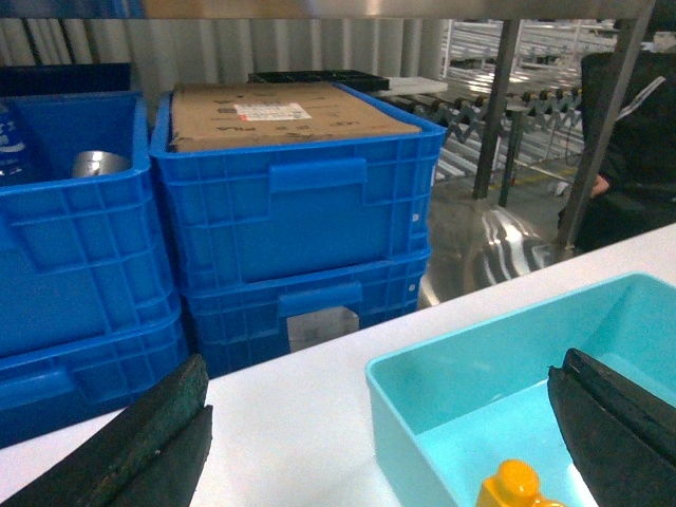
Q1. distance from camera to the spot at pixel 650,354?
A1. The spot at pixel 650,354 sits about 42.4 cm away.

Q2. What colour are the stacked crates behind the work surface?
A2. The stacked crates are blue.

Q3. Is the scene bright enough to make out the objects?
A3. Yes, it is well lit.

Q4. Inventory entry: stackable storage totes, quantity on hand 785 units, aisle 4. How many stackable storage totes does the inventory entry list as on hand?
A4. The entry lists 785 units on hand.

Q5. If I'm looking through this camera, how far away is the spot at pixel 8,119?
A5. Roughly 56.6 cm from the viewpoint.

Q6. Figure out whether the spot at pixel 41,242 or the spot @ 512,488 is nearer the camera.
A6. Should be the spot @ 512,488.

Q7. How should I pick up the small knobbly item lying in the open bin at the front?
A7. Lower the open gripper into the bin, close it gently around the item, and lift straight up clear of the walls.

